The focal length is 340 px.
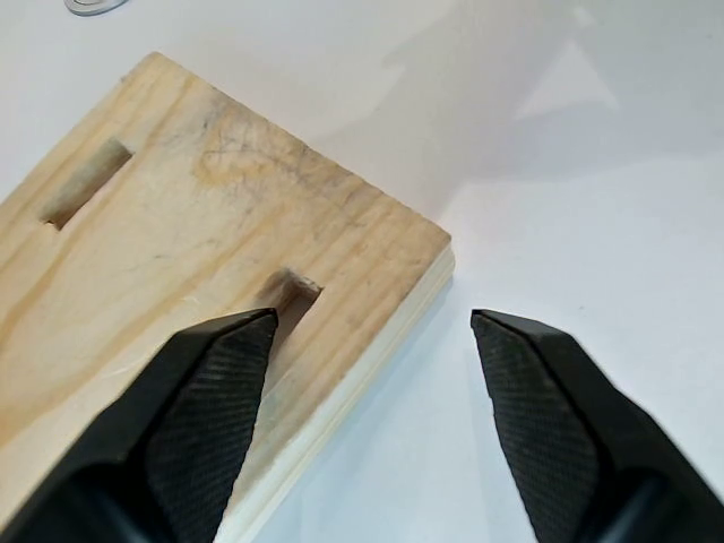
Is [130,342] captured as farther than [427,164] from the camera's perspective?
No

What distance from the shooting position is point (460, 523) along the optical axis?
10.3 centimetres

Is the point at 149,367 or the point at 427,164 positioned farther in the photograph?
the point at 427,164

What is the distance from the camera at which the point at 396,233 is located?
0.102 meters

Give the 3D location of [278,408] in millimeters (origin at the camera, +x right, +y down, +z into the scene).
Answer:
(-25, 31, 94)

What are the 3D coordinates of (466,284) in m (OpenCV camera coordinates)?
(0.034, -0.004, 0.120)

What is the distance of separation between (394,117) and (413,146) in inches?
0.65

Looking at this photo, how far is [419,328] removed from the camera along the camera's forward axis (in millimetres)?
118

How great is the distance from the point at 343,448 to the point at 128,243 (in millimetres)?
98

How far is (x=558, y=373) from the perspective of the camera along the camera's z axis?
0.062 m

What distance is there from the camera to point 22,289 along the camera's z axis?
116 millimetres

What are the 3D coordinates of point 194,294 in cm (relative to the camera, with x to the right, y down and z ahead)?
(-5.5, -0.1, 10.7)

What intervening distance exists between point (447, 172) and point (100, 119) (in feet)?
0.441

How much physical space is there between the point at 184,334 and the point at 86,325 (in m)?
0.063

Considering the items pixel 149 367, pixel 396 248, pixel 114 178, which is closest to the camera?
pixel 149 367

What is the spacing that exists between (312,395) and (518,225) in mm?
93

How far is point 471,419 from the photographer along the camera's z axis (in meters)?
0.110

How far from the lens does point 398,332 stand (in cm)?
10.8

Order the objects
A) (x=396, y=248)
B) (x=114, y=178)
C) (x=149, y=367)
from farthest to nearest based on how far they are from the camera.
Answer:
(x=114, y=178)
(x=396, y=248)
(x=149, y=367)

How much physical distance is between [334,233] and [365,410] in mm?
58

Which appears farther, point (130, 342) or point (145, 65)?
point (145, 65)

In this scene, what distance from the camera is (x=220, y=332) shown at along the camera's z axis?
7.3 centimetres

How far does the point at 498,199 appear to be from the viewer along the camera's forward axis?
0.129 metres
